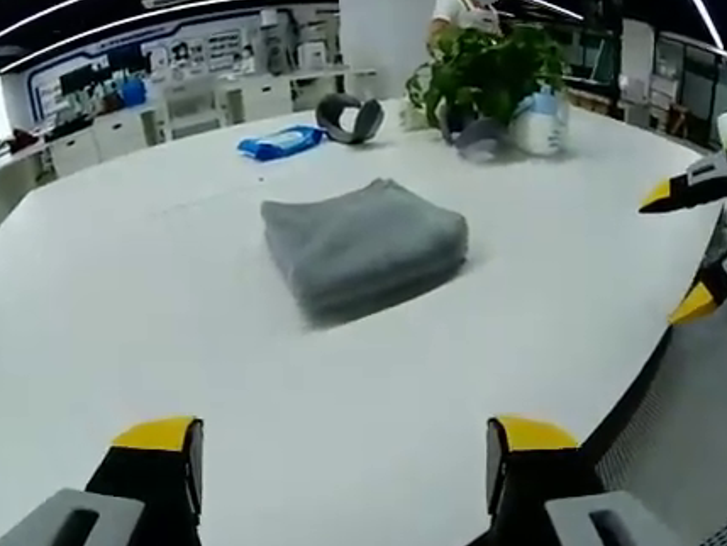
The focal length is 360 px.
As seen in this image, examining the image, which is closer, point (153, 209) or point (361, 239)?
point (361, 239)

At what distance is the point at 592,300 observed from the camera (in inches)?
12.44

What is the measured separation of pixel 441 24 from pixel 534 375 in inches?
70.90

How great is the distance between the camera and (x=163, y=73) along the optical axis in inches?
102.30

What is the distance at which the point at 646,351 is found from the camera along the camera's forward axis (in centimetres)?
25.2

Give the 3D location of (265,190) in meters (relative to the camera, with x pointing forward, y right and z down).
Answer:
(0.557, -0.160, -0.133)

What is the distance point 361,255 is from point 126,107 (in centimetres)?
351.5

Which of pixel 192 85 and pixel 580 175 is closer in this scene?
pixel 580 175

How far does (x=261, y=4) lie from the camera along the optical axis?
4940mm

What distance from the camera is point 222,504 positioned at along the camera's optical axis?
0.17 metres

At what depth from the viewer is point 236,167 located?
673mm

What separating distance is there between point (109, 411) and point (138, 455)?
21.1 cm

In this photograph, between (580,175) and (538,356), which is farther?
(580,175)

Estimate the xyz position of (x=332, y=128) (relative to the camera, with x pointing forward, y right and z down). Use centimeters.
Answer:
(77.6, -7.0, -33.2)

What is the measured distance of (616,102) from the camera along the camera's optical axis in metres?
1.47

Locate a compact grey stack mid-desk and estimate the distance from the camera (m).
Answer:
(368, 248), 0.334 m

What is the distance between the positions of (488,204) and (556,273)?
0.584ft

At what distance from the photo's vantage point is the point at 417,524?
0.17 meters
